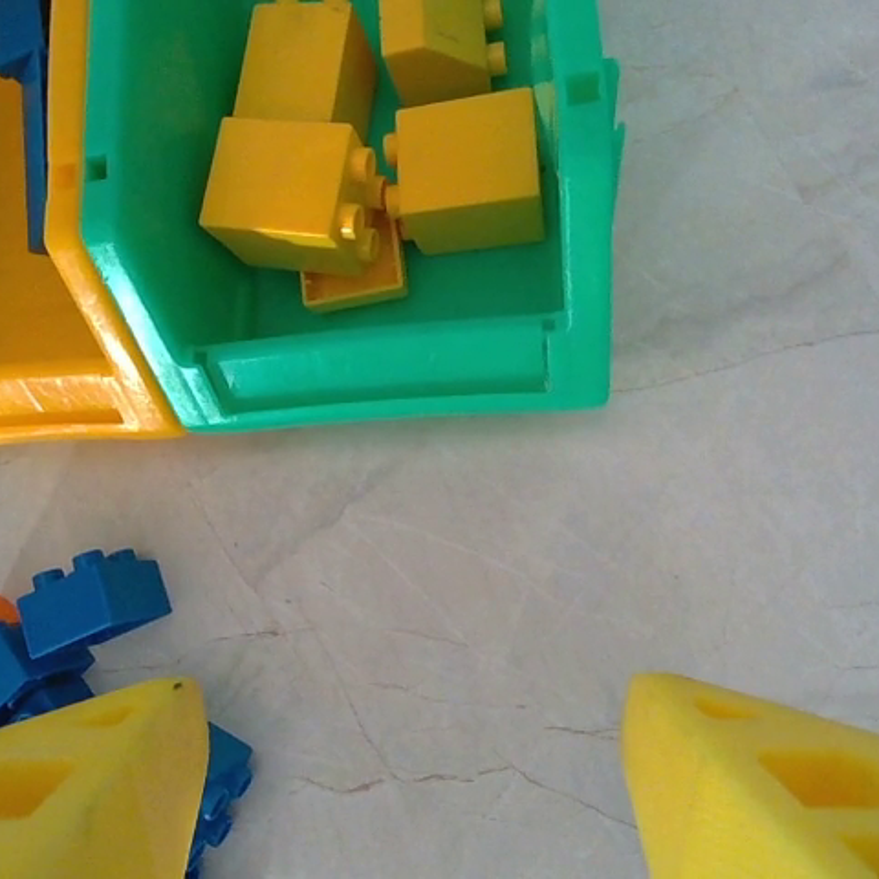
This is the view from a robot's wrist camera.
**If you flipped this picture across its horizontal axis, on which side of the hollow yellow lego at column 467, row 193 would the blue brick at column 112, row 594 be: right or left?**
Left.

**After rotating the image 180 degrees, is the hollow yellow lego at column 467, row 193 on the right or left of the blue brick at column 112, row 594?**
Left.

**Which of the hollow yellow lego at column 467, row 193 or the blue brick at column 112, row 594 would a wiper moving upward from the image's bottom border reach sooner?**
The blue brick.

